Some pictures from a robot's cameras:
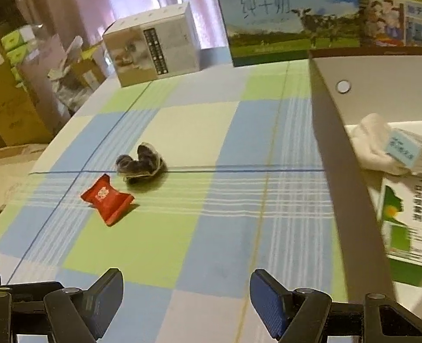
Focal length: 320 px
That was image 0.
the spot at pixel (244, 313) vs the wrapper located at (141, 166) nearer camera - the spot at pixel (244, 313)
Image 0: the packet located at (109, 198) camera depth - 38.7 cm
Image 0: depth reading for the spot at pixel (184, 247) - 33.2 cm
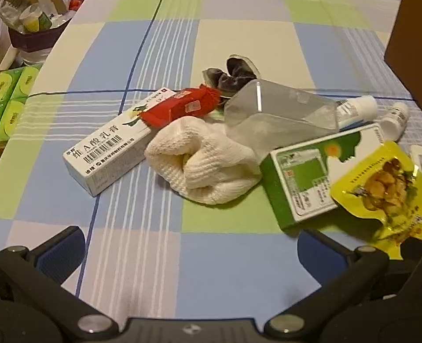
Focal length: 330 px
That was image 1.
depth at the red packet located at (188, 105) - 26.4 cm
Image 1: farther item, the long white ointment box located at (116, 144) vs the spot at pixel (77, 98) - the spot at pixel (77, 98)
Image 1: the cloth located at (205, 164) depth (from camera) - 23.5 cm
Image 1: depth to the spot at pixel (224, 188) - 24.8 cm
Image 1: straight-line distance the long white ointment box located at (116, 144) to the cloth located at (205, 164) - 8.2 cm
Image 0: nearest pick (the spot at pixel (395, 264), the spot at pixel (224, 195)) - the spot at pixel (395, 264)
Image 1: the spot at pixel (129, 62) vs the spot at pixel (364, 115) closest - the spot at pixel (364, 115)
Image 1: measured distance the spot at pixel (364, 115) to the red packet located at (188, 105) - 18.2 cm
